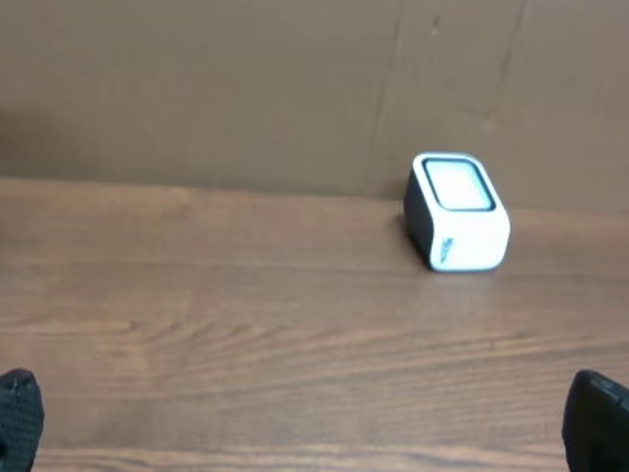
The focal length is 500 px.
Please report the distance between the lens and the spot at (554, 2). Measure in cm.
58.1 cm

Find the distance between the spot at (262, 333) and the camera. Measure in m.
0.444 m

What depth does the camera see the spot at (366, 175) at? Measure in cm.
67.9 cm

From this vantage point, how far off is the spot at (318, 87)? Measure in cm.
60.9 cm

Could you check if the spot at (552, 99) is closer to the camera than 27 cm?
no

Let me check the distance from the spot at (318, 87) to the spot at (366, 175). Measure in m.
0.138 m

